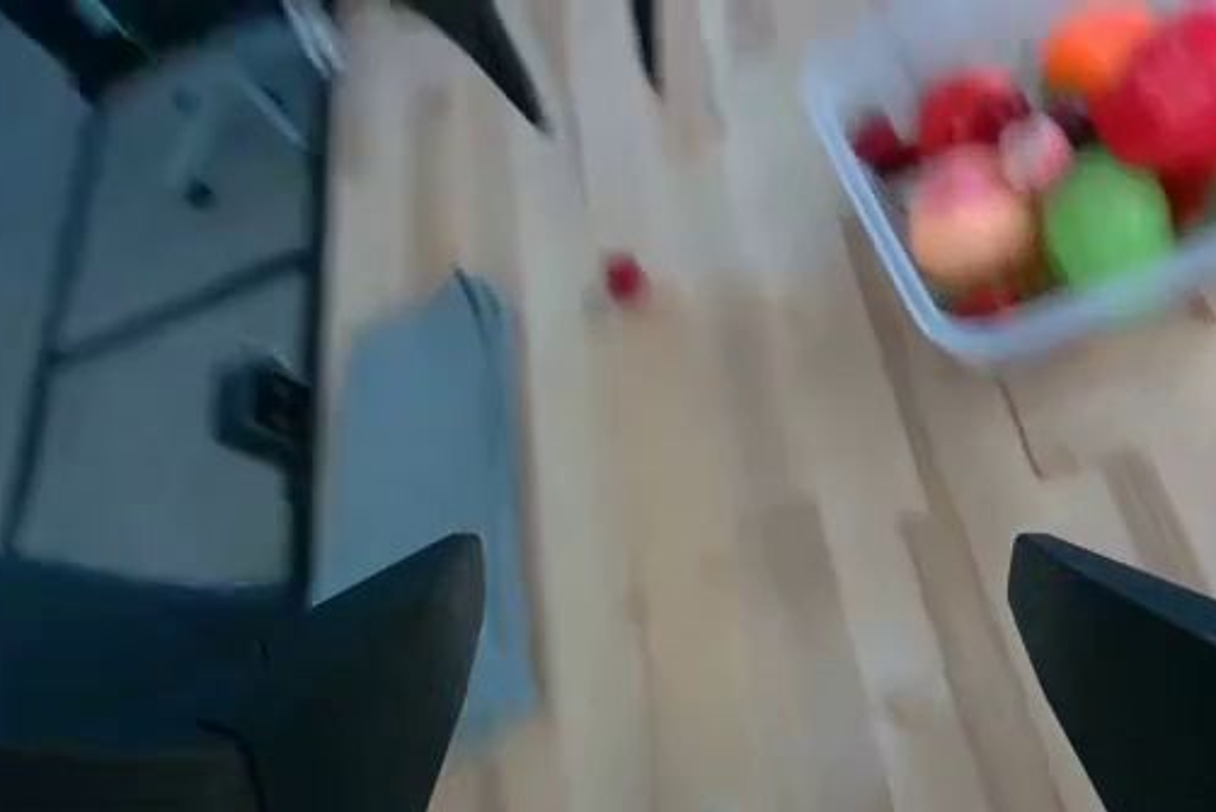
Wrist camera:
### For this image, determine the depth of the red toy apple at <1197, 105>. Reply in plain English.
Roughly 0.269 m from the viewpoint.

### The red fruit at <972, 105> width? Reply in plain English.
I'd estimate 0.044 m.

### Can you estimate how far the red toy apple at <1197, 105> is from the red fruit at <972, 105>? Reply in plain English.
About 0.094 m apart.

